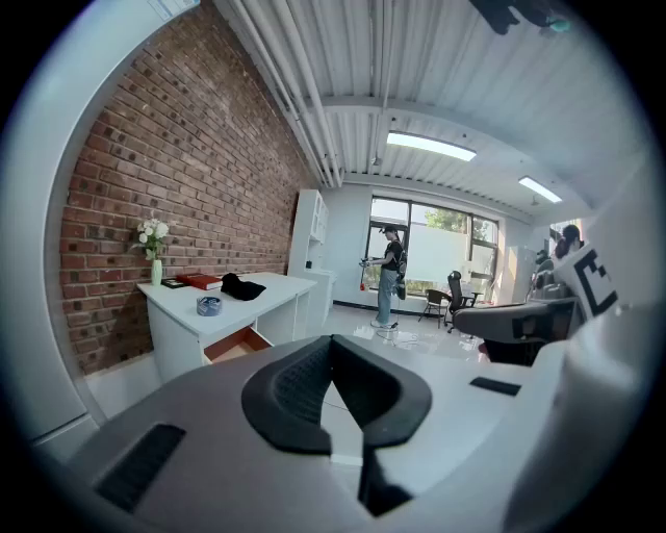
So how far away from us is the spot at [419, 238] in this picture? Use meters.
Approx. 3.237 meters.
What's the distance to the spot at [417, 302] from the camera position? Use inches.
Approx. 116.4 inches.
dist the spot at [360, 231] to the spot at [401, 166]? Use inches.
Approx. 59.8 inches.
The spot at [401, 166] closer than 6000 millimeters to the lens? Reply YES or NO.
YES.
